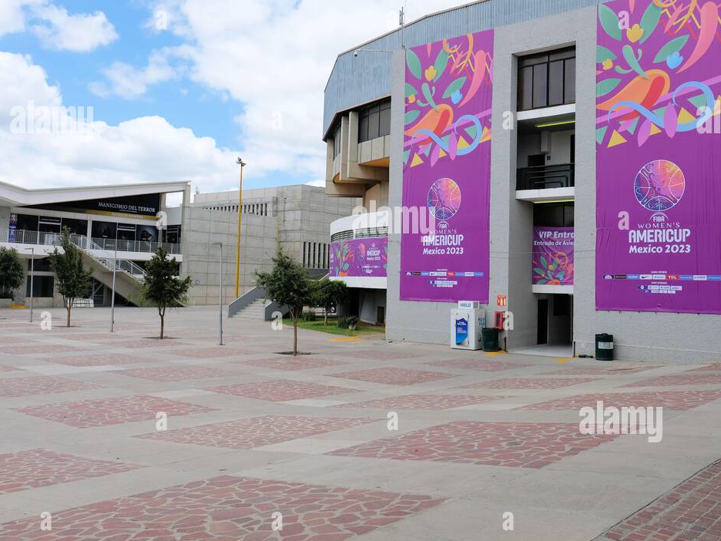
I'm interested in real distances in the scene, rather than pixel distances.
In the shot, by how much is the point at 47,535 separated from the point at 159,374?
1339 cm

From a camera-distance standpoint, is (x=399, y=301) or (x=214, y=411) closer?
(x=214, y=411)

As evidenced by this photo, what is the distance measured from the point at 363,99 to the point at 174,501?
34.3 metres

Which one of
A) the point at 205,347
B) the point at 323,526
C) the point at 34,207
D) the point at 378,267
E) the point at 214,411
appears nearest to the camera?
the point at 323,526

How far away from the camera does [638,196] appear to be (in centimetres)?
2302

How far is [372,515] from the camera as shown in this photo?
6.47m

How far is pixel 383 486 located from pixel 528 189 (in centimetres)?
2146

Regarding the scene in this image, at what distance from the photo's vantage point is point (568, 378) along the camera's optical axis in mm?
18854

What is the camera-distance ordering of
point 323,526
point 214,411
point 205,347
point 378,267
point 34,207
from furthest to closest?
point 34,207 → point 378,267 → point 205,347 → point 214,411 → point 323,526

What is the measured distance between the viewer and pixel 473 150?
27.9 m

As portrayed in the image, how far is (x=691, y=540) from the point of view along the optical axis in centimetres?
538

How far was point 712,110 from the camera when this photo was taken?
2145 centimetres

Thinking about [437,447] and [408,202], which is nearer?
[437,447]

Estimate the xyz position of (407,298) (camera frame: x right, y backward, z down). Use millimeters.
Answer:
(2168, -30304, 1263)

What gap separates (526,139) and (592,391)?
51.1 feet

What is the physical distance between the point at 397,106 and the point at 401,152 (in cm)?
227

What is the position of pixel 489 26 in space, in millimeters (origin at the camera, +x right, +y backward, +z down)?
(6387, -32581, -12055)

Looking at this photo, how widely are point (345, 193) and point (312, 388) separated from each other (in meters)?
31.4

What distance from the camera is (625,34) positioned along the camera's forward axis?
2360 centimetres

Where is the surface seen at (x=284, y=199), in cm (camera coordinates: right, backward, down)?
(-876, -7833, -824)

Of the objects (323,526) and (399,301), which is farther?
(399,301)

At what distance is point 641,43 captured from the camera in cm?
2314

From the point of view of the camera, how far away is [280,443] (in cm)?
1077
